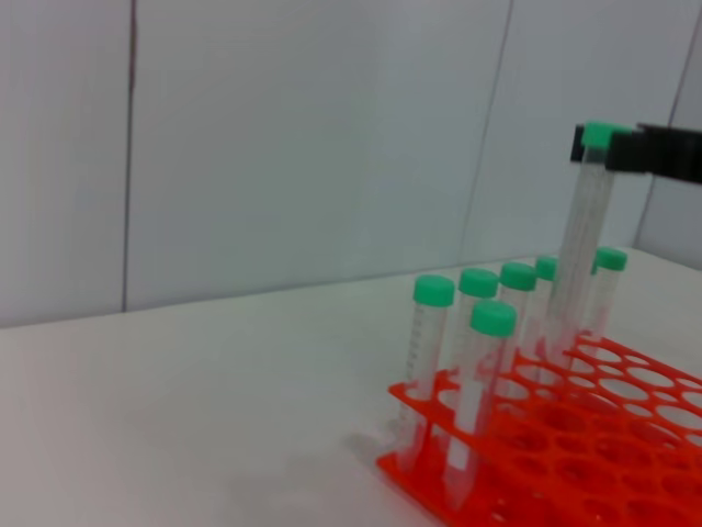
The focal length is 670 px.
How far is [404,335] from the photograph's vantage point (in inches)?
22.50

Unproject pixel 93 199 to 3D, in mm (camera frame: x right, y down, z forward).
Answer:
(-183, -49, 493)

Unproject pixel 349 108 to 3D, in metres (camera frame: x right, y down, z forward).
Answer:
(0.005, -0.142, 0.600)

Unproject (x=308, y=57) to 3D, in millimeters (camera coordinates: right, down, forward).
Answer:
(-29, -173, 557)

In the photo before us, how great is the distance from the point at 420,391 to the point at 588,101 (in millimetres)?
576

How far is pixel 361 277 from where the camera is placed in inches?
27.12

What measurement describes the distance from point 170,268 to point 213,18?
19.9cm

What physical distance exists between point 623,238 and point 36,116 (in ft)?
2.64

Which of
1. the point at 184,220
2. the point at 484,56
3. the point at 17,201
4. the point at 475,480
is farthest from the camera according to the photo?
the point at 484,56

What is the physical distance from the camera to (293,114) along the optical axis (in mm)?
568

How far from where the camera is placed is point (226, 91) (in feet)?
1.72

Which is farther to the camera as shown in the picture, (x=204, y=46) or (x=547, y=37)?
(x=547, y=37)

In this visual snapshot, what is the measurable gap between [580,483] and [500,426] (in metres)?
0.05

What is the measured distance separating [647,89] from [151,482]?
0.79 metres

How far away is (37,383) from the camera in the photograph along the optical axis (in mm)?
418

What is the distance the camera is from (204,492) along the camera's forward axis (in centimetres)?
34.6

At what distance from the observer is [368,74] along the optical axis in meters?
0.60

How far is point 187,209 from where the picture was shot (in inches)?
21.32

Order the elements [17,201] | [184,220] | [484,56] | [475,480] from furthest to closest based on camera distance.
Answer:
[484,56]
[184,220]
[17,201]
[475,480]

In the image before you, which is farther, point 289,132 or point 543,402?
point 289,132

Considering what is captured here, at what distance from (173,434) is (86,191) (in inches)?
7.93

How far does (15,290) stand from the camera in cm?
48.4

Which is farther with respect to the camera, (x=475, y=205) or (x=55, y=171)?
(x=475, y=205)
